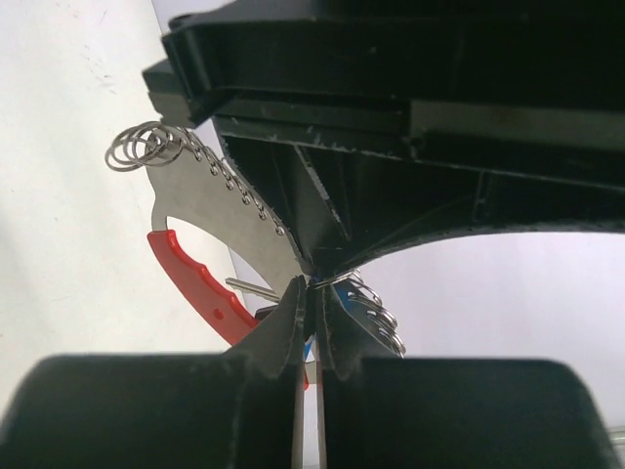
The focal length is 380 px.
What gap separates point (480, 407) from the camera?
3.1cm

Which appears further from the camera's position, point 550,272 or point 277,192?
point 550,272

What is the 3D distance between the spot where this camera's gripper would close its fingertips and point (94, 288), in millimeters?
324

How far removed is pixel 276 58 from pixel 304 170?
0.166 ft

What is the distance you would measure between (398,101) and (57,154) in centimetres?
41.7

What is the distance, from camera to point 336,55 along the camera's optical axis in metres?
0.06

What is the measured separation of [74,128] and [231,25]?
0.43 meters

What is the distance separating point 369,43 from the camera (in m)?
0.05

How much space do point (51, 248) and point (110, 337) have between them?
4.27 inches

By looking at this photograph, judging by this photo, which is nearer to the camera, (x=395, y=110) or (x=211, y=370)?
(x=211, y=370)

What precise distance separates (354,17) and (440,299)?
0.77 meters

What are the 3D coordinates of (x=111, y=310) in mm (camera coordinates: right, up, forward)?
(-214, -75, 401)

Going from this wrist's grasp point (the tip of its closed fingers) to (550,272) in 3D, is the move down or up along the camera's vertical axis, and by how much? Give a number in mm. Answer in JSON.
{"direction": "down", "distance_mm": 47}

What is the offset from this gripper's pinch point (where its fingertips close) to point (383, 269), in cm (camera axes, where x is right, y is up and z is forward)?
(13.9, -4.1, 60.2)

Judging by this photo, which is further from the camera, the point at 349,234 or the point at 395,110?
the point at 349,234

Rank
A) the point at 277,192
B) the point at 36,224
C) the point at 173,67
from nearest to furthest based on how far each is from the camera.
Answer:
the point at 173,67
the point at 277,192
the point at 36,224

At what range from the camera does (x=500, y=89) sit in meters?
0.05

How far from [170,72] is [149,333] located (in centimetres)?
44.8

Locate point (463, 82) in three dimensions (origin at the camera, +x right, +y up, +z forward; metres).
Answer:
(0.020, 0.021, 0.052)

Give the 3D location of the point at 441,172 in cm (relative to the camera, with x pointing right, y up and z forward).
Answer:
(3.0, 1.6, 8.9)

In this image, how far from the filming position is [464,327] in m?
0.77

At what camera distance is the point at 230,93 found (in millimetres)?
75

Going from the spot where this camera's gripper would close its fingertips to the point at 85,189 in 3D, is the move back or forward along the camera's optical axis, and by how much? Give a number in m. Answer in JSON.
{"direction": "forward", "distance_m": 0.253}

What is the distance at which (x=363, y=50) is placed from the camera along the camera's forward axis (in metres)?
0.05

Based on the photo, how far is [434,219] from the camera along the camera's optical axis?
9.3cm

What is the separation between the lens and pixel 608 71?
0.04 meters

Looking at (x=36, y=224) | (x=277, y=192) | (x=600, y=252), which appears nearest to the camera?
(x=277, y=192)
